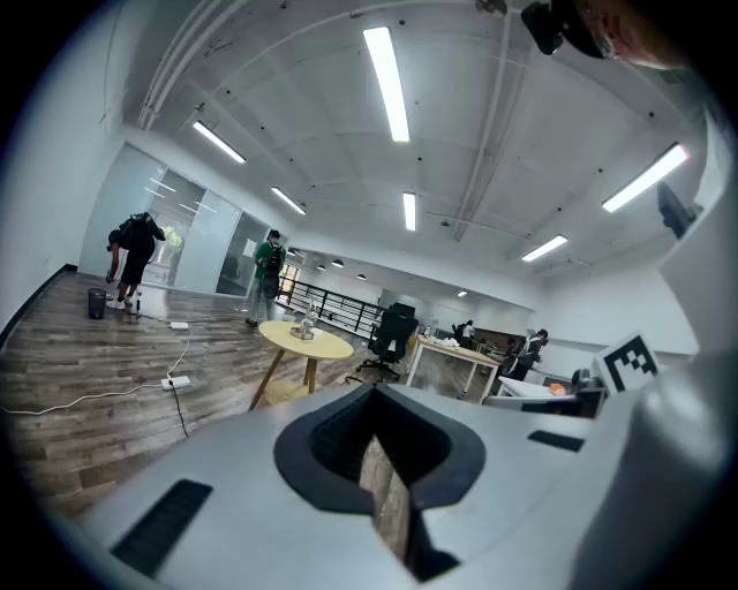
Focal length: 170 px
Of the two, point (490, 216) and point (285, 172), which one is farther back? point (285, 172)
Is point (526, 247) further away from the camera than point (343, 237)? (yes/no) no
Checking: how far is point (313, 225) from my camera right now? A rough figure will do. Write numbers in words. eighteen feet
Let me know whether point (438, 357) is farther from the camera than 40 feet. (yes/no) no
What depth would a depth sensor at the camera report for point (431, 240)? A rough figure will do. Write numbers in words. fifteen feet
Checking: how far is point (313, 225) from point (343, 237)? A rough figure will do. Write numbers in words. four feet
